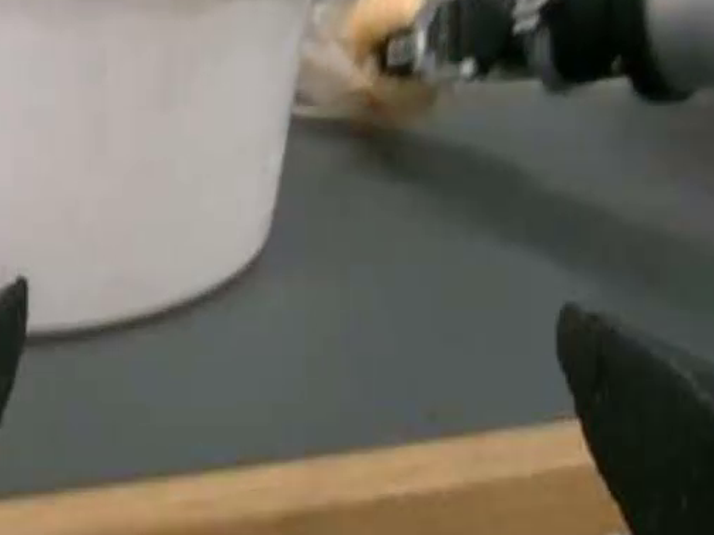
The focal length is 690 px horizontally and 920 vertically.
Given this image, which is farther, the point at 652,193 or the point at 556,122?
the point at 556,122

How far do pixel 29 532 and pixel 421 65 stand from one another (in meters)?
0.31

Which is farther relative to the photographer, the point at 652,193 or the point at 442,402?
the point at 652,193

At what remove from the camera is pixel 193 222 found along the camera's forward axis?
0.782 ft

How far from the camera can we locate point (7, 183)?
195 millimetres

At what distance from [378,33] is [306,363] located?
0.804 feet

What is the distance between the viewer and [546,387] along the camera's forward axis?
0.761ft

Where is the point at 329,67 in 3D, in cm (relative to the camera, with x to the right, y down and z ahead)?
(-1.9, -9.5, 44.7)

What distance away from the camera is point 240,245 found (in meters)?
0.27

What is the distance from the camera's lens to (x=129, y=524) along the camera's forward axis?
16.5 cm

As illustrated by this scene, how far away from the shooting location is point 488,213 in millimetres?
351

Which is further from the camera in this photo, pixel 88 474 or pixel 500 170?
pixel 500 170

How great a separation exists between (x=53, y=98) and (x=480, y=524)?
15.3cm

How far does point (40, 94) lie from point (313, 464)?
0.365 ft

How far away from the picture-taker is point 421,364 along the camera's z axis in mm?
232

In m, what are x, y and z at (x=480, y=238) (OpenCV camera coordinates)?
(0.054, -0.009, 0.326)

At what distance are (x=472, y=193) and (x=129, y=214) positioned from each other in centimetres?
20.3

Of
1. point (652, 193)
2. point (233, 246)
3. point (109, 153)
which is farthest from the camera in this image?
point (652, 193)

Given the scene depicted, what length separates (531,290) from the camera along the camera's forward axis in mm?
287

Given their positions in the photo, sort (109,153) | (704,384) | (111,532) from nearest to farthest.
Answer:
(704,384) < (111,532) < (109,153)

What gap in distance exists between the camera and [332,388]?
0.21 meters

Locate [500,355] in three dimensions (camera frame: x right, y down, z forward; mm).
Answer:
(47, 23, 243)
